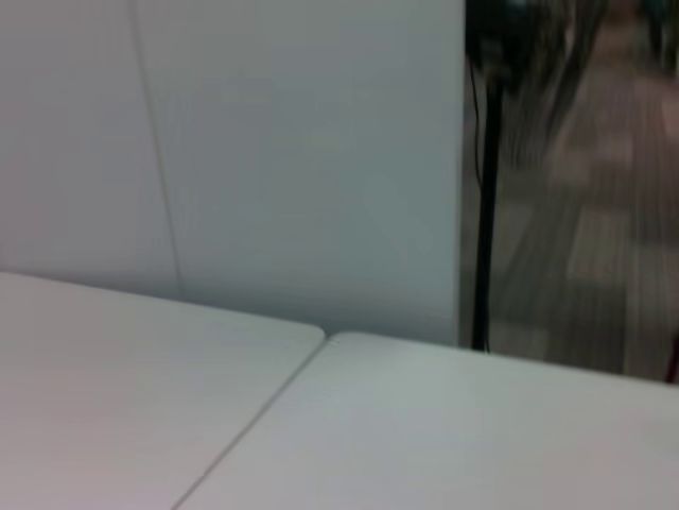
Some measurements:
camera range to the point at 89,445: 24.1 inches
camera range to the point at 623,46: 152.5 inches
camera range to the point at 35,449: 23.9 inches
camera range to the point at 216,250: 33.6 inches
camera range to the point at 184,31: 29.2 inches
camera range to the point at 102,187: 34.1 inches
